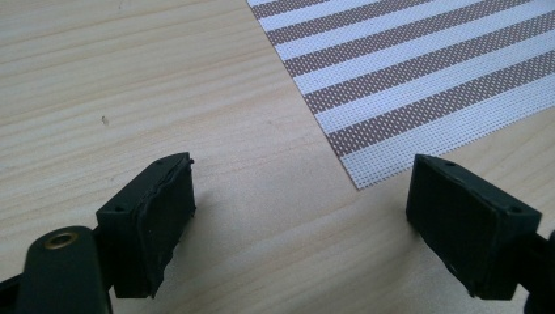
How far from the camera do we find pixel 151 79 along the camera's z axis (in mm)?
130

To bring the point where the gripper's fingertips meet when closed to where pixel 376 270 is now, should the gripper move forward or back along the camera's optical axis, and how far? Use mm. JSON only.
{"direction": "back", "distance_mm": 21}

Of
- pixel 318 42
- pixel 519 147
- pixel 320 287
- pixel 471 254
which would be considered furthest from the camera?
pixel 318 42

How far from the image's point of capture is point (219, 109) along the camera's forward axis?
0.122 meters

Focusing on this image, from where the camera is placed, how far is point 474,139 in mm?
116

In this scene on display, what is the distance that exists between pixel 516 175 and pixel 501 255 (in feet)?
0.233

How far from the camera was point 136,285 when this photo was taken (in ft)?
0.217

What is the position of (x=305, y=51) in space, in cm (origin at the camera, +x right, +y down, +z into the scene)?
(1.4, -5.1, 13.9)

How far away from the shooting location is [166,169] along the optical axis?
8.0cm

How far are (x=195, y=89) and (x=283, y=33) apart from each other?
2.17 inches

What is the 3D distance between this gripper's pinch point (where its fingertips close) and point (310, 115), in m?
0.026

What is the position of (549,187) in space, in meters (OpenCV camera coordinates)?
(0.103, 0.012, 0.106)

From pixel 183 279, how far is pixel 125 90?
0.087 meters

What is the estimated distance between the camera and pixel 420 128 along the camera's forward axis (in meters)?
0.118

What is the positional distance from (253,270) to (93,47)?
0.435ft

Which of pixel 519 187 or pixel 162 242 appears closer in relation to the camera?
pixel 162 242

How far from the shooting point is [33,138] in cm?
11.5

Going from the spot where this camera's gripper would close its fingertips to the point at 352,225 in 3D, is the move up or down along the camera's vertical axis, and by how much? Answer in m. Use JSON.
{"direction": "down", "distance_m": 0.018}

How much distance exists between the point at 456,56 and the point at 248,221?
12.9cm

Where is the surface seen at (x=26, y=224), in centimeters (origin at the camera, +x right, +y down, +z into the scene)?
(-8.7, 2.4, 9.8)

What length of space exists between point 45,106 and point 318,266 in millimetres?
132

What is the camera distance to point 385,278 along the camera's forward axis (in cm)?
9.1

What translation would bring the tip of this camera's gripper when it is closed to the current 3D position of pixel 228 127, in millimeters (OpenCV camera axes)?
(-30, -19, 5)

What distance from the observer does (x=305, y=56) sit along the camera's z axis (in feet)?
0.450

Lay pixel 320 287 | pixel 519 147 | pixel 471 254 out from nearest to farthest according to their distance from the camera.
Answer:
pixel 471 254, pixel 320 287, pixel 519 147

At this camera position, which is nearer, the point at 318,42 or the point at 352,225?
the point at 352,225
